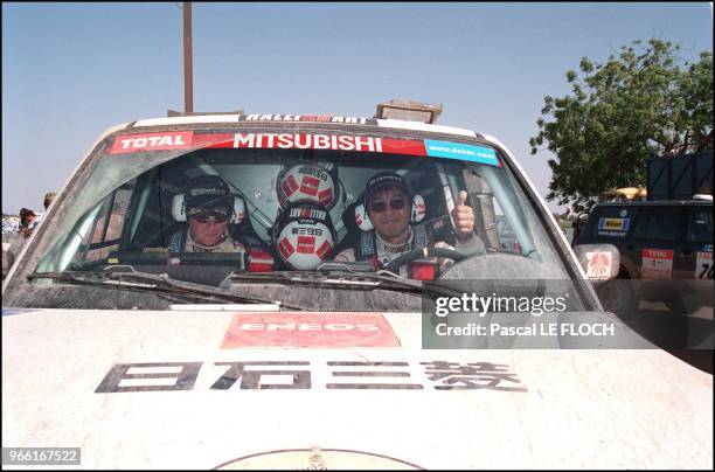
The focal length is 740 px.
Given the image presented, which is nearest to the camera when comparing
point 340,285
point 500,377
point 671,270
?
point 500,377

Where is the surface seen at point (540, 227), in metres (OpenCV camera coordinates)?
(0.70, -0.03, 2.81)

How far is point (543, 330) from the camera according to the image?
2.24 m

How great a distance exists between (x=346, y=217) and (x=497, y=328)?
4.47 feet

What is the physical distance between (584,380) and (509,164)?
1.35 metres

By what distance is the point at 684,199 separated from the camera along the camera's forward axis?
11281mm

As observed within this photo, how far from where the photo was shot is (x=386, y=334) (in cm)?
209

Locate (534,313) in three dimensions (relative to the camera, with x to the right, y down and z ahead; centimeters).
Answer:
(56, 25, 234)

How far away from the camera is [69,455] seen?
1.40m

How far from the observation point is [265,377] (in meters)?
1.71

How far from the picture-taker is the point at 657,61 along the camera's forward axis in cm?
505

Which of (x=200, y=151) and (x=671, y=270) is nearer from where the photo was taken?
(x=200, y=151)

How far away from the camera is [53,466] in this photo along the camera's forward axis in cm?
137

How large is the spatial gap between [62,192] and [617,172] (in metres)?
8.92

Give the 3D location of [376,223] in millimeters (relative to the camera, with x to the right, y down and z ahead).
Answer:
(90, -57, 3439)

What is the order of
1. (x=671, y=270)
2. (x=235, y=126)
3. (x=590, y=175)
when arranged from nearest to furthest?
(x=235, y=126)
(x=671, y=270)
(x=590, y=175)

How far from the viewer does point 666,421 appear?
1584 millimetres

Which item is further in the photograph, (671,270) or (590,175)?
(590,175)

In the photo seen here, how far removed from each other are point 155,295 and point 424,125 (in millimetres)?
1339

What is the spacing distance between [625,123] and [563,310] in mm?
5314

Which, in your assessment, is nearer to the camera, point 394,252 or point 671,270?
point 394,252

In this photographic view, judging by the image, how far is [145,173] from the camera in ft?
10.6

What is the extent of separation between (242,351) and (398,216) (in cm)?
164
